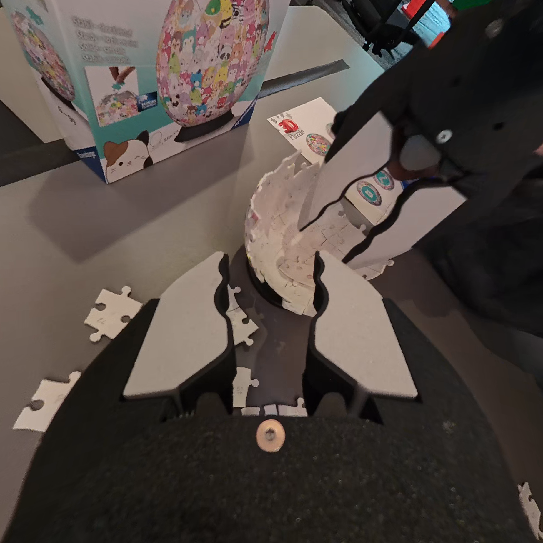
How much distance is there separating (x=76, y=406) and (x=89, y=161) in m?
0.208

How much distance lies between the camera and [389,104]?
0.134 meters

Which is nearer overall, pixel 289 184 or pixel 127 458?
pixel 127 458

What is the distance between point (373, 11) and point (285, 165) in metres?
2.134

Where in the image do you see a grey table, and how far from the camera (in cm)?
[120, 233], 19.2 cm

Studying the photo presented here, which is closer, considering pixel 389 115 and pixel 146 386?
pixel 146 386

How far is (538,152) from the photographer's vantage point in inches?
4.89

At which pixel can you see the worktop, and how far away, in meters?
[144, 233], 0.199 meters

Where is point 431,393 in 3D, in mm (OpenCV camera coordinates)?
(41, 31, 60)

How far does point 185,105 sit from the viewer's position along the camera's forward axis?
20.3cm

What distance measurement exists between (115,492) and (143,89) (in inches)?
8.38

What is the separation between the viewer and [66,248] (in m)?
0.174

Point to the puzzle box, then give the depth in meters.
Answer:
(163, 80), 0.170 meters

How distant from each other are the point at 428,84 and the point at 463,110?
0.073ft

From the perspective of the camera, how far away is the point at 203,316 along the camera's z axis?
84mm

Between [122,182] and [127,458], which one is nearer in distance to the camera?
[127,458]

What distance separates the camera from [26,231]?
0.553ft

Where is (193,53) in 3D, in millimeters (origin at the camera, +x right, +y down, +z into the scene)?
(-56, -158, 173)

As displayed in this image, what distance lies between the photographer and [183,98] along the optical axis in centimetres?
19.7

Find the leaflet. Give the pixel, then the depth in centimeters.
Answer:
(300, 132), 33.8 centimeters

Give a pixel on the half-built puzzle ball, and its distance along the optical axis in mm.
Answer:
(285,233), 212 mm

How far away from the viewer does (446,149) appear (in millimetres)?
129
